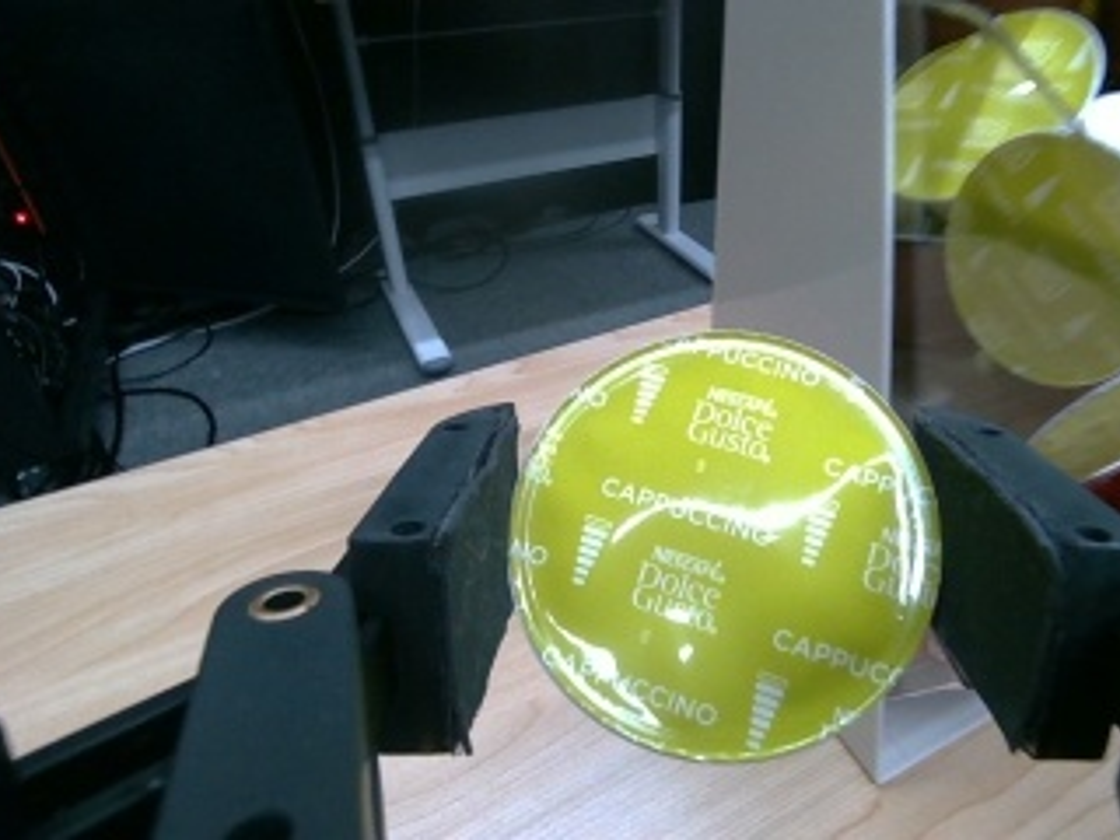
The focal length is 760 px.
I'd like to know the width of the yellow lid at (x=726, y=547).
Close to 1.9 in.
